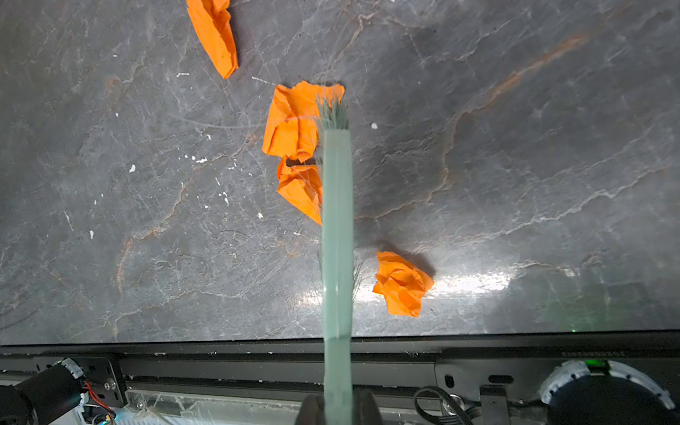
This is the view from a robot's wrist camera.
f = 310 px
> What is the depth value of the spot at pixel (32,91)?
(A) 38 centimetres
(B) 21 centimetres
(A)
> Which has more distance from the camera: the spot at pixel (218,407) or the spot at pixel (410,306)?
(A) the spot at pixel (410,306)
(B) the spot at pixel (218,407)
(B)
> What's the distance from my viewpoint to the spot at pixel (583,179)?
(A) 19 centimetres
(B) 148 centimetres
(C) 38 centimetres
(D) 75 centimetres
(A)
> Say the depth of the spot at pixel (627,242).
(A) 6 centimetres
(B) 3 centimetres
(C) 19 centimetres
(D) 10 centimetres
(C)
